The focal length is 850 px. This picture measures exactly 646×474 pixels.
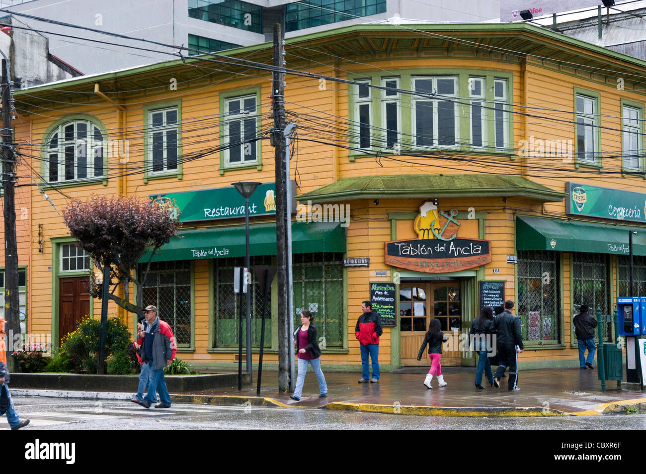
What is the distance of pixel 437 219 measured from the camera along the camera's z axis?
69.9ft

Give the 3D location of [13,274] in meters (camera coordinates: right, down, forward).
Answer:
(-7.97, 0.97, 21.92)

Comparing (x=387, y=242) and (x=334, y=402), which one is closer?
(x=334, y=402)

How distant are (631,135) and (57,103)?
58.4 ft

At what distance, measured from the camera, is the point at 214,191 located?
78.7 feet

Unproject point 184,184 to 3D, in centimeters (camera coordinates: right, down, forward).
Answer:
(-405, -154, 2484)

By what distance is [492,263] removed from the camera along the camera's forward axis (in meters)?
21.4

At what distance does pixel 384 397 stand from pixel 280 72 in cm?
667

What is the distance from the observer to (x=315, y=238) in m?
21.4

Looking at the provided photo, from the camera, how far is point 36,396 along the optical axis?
18719mm

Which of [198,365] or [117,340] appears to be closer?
[117,340]

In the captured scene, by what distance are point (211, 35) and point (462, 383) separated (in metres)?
25.5

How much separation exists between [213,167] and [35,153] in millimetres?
7268

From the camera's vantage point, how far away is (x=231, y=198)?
23.6m

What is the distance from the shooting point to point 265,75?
76.6ft

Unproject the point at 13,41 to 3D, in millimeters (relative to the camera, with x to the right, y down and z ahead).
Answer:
(-10501, -6636, 28891)

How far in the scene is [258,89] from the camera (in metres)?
23.5

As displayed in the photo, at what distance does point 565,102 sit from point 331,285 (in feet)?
26.8

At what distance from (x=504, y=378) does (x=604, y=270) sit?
24.4 ft

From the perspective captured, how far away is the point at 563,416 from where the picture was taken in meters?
13.2
